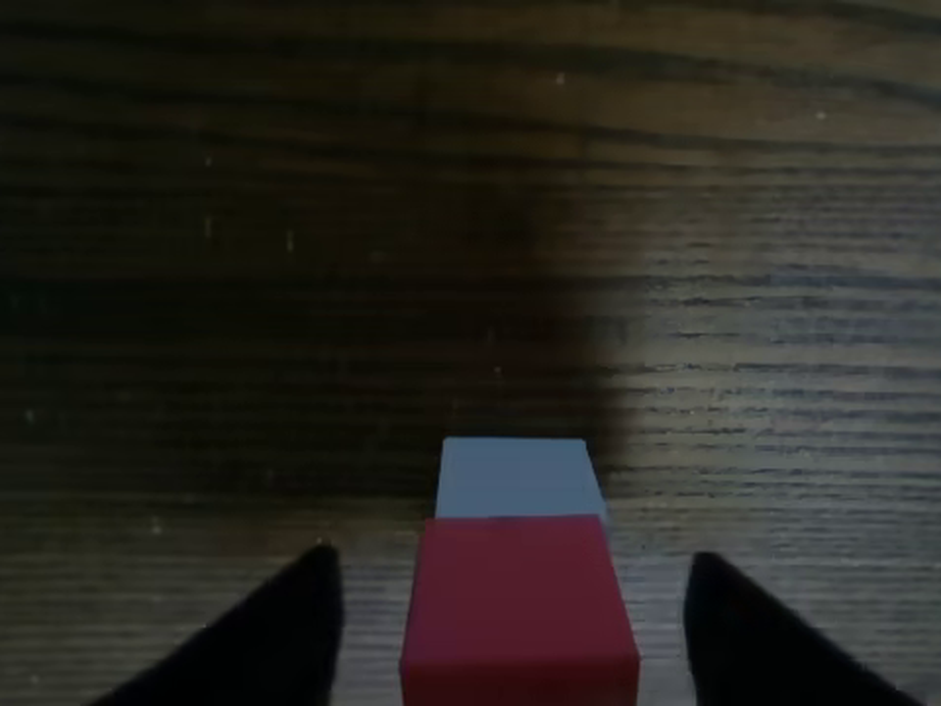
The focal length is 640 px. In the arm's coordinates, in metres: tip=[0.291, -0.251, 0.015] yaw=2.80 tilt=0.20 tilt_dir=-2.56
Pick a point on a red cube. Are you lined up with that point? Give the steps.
Red cube: pixel (516, 624)
Spot straight below the gripper: (499, 502)
Error right in the picture ≈ 0.000 m
Error up in the picture ≈ 0.013 m (measured in the arm's xy plane; from this camera angle, the point appears below the landing spot)
Picture right, in the arm's axes = (cos(yaw), sin(yaw)) = (cos(2.80), sin(2.80)) = (-0.942, 0.335)
Picture up, in the arm's axes = (-sin(yaw), cos(yaw)) = (-0.335, -0.942)
Move = error right * picture right + error up * picture up = 0.000 * (-0.942, 0.335) + 0.013 * (-0.335, -0.942) = (-0.004, -0.012) m
Target = tip + move = (0.291, -0.251) + (-0.004, -0.012) = (0.287, -0.263) m
Distance to move = sqrt((-0.004)^2 + (-0.012)^2) = 0.013 m
Lined up (within 0.02 m)? 0.013 < 0.02, so yes
